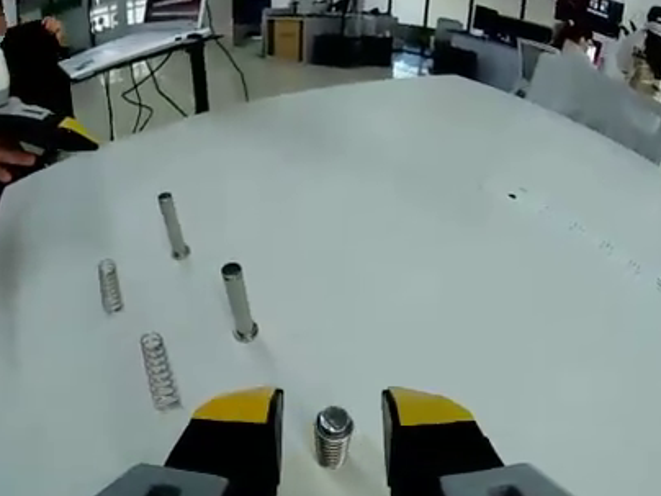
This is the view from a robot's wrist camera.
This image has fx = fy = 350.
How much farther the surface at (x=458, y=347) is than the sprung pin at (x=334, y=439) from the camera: 10 centimeters.
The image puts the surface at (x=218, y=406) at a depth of 9 centimeters.
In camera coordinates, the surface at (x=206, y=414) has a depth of 9 centimeters.
